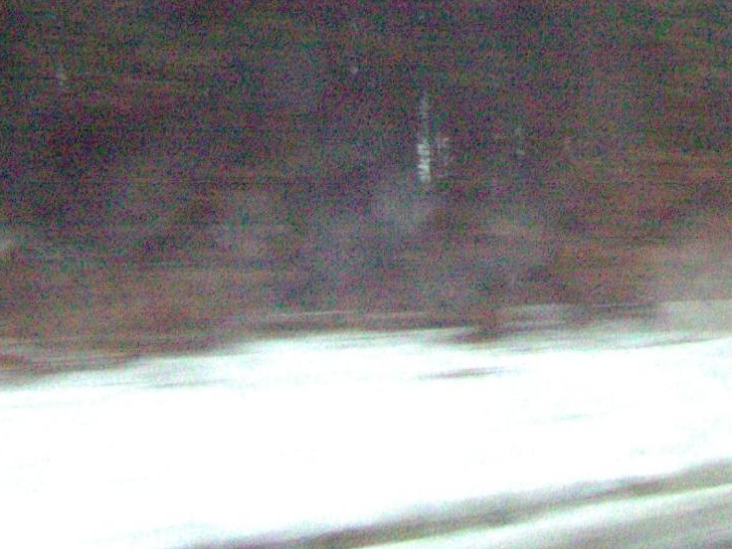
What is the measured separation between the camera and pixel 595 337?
32.5 ft

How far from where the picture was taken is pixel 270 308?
35.2ft

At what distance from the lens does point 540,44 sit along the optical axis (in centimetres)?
1264

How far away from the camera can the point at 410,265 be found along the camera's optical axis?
12666 mm

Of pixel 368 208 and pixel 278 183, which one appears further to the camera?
pixel 368 208

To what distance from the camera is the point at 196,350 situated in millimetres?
8892

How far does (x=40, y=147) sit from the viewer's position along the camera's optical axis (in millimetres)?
22239

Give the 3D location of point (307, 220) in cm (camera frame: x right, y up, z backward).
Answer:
(-63, 57, -1090)

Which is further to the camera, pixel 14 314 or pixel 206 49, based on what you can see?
pixel 206 49

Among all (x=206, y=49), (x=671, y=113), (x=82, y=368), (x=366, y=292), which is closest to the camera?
(x=82, y=368)

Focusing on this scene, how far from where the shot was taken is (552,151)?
11.1 metres

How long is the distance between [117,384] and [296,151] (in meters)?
4.12

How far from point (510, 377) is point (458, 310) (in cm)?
281

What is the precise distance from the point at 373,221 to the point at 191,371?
7.20m

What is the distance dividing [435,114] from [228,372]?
161 inches

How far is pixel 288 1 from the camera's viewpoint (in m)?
11.9

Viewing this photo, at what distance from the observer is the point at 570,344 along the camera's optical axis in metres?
9.12

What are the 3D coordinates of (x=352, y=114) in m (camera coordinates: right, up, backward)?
(-0.19, 2.36, -15.06)

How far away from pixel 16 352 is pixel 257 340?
2.58 metres

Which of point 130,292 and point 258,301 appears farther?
point 258,301

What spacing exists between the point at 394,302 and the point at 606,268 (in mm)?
2328

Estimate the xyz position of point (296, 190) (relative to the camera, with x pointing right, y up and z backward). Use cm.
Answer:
(-77, 90, -1113)

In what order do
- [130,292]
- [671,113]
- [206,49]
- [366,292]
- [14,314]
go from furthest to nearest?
[671,113] → [366,292] → [206,49] → [14,314] → [130,292]
